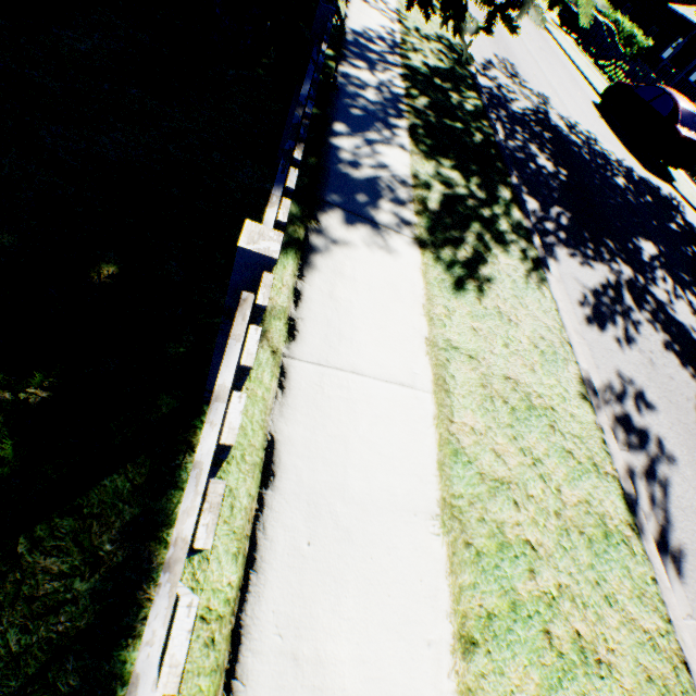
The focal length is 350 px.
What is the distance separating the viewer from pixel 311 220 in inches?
122

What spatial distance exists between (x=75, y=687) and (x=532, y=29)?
87.8 ft

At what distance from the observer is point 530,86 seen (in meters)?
10.6

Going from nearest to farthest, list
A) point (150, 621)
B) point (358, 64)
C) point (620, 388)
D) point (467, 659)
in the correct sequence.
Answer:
point (150, 621) → point (467, 659) → point (620, 388) → point (358, 64)

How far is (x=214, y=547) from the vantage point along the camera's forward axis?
1.63 metres

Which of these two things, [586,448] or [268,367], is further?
[586,448]

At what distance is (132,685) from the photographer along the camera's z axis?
2.14ft

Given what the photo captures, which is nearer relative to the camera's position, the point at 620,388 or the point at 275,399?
the point at 275,399

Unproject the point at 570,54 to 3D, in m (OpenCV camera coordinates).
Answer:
(12.02, -15.84, 18.81)

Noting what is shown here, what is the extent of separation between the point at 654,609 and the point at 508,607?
1387 millimetres

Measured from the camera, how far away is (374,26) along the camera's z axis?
6.74 meters

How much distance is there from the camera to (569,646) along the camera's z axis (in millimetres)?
2121

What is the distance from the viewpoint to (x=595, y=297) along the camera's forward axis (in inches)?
199

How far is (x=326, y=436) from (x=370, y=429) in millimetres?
319

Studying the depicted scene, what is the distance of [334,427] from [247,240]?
4.70 ft

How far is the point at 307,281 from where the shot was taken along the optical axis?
8.94ft

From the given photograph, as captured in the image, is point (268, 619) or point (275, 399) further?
point (275, 399)

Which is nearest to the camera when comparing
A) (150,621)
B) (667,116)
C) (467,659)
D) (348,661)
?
(150,621)

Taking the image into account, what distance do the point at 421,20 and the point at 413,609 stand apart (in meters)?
11.7

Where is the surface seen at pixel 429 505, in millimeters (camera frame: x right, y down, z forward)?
(514, 997, 2207)

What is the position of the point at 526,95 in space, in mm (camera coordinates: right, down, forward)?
(5048, -7135, 9820)

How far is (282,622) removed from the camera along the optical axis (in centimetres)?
161

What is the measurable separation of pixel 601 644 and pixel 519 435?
4.42ft
